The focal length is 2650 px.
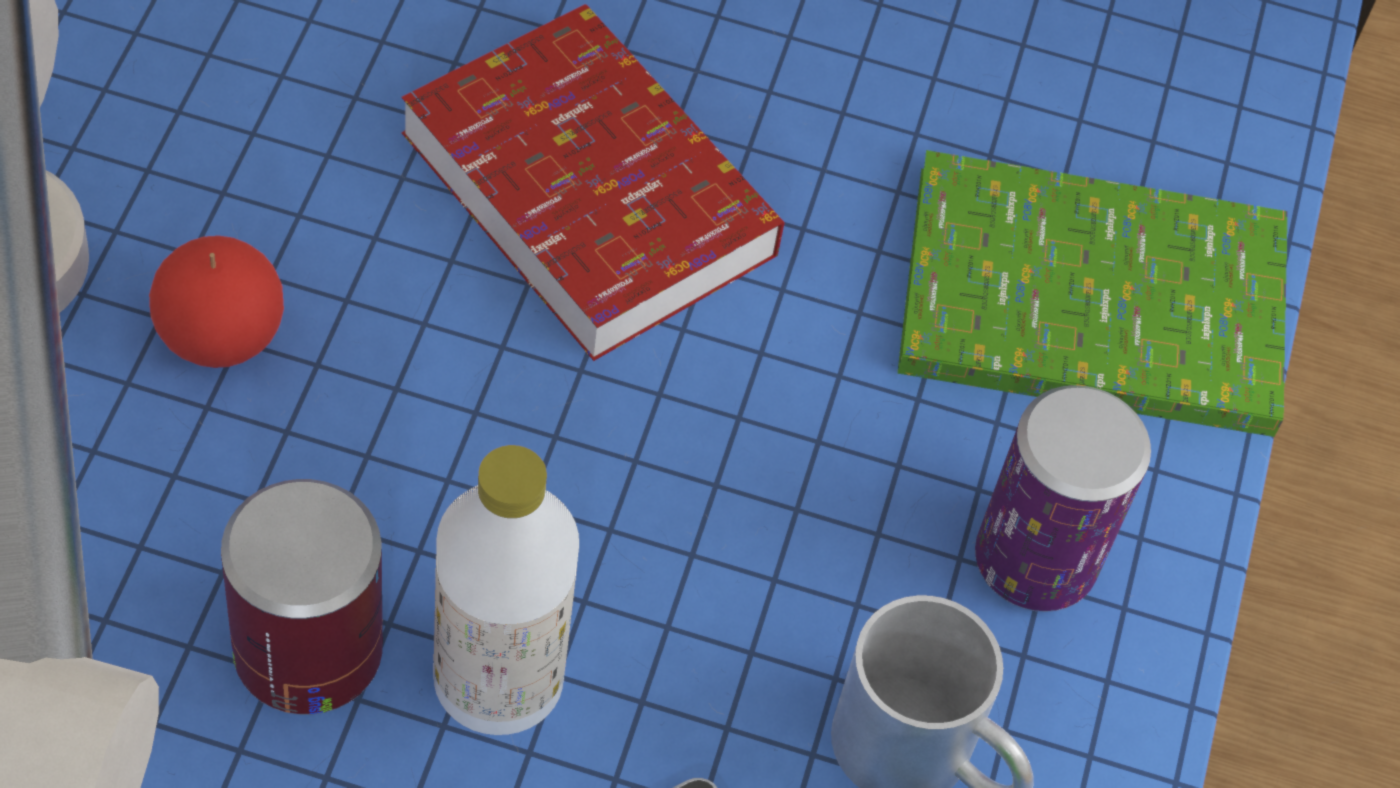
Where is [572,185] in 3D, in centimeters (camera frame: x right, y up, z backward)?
(-7.0, 11.4, -145.4)

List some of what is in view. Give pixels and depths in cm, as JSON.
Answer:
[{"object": "book", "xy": [1097, 292], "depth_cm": 146.6}, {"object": "bottle", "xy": [504, 596], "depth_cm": 119.1}]

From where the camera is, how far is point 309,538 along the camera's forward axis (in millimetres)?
1232

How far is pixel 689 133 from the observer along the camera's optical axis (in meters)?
1.481

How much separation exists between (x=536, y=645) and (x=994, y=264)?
0.385 metres

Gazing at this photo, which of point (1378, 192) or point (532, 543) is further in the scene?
point (1378, 192)

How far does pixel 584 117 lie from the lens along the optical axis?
1480 millimetres

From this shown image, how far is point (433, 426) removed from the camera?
55.12 inches

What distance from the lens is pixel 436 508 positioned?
137.3 centimetres

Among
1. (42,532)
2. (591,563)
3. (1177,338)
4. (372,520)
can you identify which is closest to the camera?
(42,532)

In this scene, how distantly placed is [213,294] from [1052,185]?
18.80 inches

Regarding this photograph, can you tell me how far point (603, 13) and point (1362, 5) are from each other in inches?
18.86

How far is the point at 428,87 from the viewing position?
1.481 meters

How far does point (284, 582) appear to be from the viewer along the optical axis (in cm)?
121.8

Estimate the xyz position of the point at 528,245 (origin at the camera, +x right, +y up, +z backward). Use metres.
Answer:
(-0.093, 0.080, -1.429)

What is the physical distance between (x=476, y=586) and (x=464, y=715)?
13.0cm

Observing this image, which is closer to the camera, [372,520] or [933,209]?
[372,520]

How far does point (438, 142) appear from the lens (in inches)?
57.76
